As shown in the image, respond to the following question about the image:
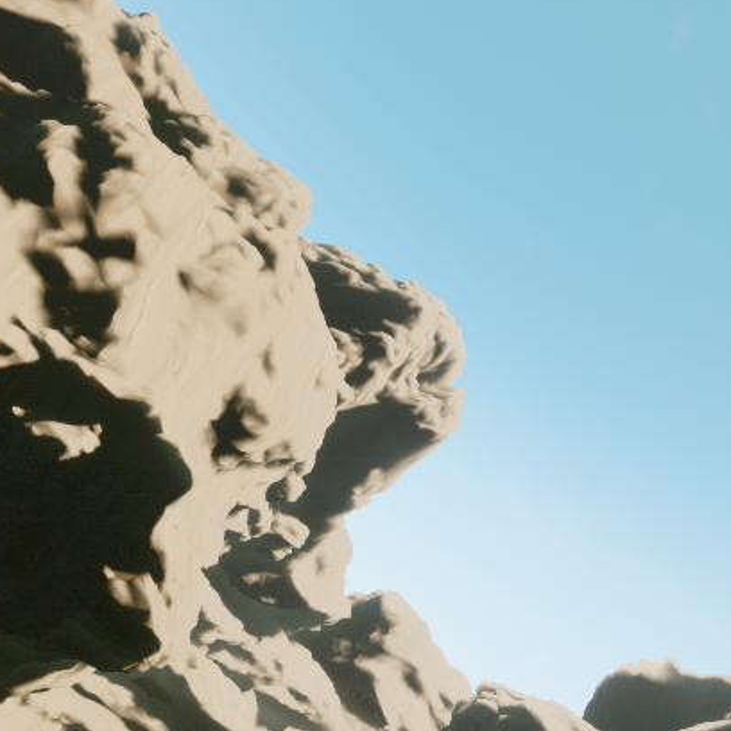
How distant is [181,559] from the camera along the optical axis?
858 inches

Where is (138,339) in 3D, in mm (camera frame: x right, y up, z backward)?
(-8905, 1164, -24435)

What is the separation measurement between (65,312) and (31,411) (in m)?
5.34

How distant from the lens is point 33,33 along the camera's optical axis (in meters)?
37.9

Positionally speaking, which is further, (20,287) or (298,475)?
(298,475)

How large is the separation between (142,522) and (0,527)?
3853 millimetres

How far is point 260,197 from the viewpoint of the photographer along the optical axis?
42.4 meters

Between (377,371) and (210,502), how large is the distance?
26.5 m

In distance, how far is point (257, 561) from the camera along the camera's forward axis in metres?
71.0

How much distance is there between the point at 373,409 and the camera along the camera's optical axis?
201ft

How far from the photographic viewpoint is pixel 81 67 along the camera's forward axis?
121 ft

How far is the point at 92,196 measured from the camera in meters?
28.4

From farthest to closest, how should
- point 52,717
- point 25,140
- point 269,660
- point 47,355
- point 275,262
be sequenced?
point 269,660 > point 52,717 > point 275,262 > point 25,140 > point 47,355

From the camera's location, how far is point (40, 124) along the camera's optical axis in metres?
30.0

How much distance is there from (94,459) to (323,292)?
1428 inches

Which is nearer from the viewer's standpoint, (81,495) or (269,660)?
(81,495)

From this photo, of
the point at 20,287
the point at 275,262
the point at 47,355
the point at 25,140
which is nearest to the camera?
the point at 47,355

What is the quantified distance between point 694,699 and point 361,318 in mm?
56118

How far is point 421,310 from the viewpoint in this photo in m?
58.1

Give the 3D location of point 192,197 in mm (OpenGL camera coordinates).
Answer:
(-9939, 10015, -34852)

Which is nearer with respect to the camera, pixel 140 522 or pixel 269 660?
pixel 140 522

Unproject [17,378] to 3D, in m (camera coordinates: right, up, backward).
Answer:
(-11.49, -0.33, -21.04)

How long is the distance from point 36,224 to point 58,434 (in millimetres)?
11591
